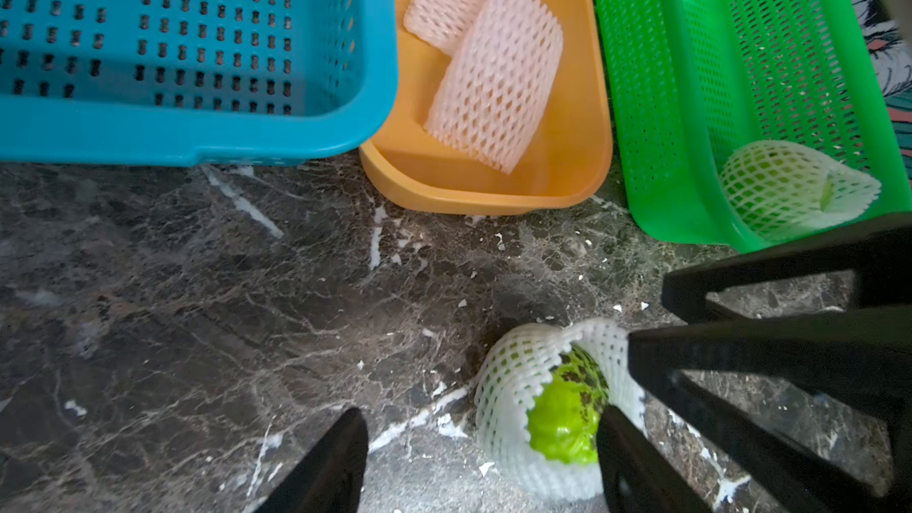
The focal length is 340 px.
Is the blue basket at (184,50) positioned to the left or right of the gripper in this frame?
That's left.

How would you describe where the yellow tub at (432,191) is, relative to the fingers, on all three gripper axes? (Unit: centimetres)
Looks like 2.3 centimetres to the left, 2.8 centimetres up and 9.7 centimetres forward.

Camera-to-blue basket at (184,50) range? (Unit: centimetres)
About 20.1 centimetres from the camera.

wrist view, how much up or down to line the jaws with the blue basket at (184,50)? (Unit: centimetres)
Jog 8.6 centimetres up.

